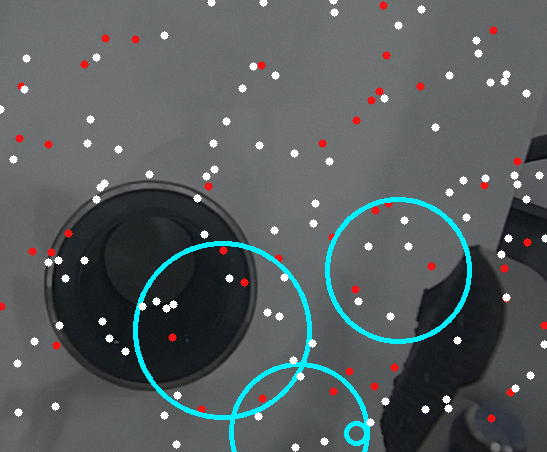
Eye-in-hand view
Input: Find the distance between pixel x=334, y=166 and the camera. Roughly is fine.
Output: 197 mm
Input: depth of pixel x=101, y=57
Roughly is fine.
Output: 177 mm
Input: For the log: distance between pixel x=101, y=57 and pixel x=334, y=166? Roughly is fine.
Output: 94 mm
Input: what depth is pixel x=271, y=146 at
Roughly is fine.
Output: 191 mm
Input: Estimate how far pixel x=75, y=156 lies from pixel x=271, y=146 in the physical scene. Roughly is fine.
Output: 72 mm
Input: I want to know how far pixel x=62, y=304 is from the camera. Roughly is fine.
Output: 113 mm
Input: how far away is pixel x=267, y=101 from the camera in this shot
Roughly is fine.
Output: 190 mm
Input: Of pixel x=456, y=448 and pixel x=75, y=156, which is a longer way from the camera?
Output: pixel x=75, y=156
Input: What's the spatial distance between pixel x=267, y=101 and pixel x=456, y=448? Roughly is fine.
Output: 140 mm
